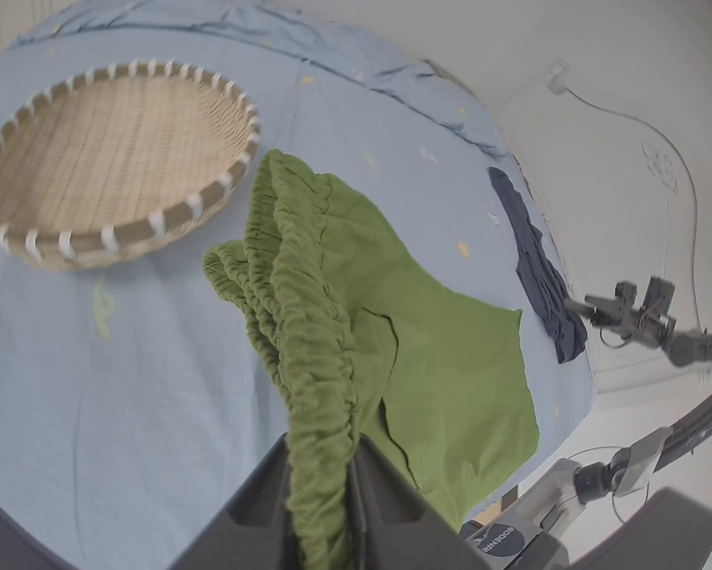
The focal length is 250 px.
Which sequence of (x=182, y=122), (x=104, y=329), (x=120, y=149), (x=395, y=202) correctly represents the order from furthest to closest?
(x=395, y=202) → (x=182, y=122) → (x=120, y=149) → (x=104, y=329)

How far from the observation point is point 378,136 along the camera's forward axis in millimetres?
444

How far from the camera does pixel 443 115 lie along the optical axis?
65.9 centimetres

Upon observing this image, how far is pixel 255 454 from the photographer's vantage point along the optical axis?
0.543 feet

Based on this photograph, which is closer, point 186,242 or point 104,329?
point 104,329

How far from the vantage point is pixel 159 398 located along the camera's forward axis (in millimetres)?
144

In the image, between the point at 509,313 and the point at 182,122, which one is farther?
the point at 509,313

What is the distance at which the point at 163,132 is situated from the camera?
0.215 metres

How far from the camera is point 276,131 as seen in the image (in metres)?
0.313

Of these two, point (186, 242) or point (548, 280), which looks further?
point (548, 280)

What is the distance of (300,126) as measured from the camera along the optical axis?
34.4 cm

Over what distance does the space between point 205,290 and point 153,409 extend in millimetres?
110

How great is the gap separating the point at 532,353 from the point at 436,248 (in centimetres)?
32.7

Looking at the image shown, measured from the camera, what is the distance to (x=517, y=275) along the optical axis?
541mm

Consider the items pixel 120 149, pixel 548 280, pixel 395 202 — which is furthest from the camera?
pixel 548 280

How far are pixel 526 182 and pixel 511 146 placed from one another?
26.3 centimetres

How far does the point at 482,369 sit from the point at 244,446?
312mm

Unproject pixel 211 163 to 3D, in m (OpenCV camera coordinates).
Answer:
(-0.154, -0.137, 0.230)

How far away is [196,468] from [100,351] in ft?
0.408

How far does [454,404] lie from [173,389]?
0.961 ft

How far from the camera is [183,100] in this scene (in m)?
0.214

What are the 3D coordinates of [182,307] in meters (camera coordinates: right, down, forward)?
(-0.147, 0.018, 0.179)

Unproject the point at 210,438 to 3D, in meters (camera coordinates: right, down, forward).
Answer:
(-0.114, 0.122, 0.153)
